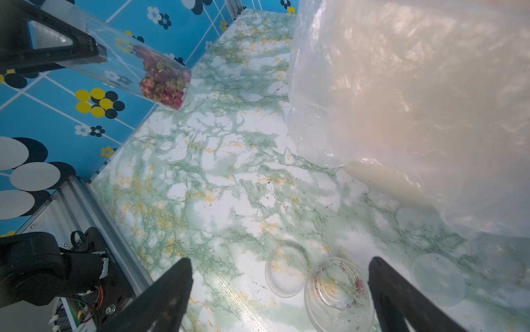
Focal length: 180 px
Which way along the left-right axis of the frame is the hand from the loose lid? Format: JSON -> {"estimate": "left"}
is the held jar @ (135, 69) left of your jaws? Format: JSON -> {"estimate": true}
Horizontally, relative to the loose lid, is the dried flower tea left or right in the picture? Format: JSON -> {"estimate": "left"}
Going by the photo, to move the held jar @ (135, 69) to where the empty jar @ (338, 287) is, would you go right or left? Format: JSON -> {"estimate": "right"}
Is 30cm of forward travel enough to carry the fingertips beyond the point where they line up with the held jar @ (135, 69)? Format: JSON -> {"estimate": true}
Ignoring left and right, is the empty jar @ (338, 287) up or down from the dried flower tea in the picture? Format: JSON -> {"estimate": "down"}
In the image, should the loose lid move up or down to reach the held jar @ (135, 69)? Format: JSON -> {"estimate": "up"}
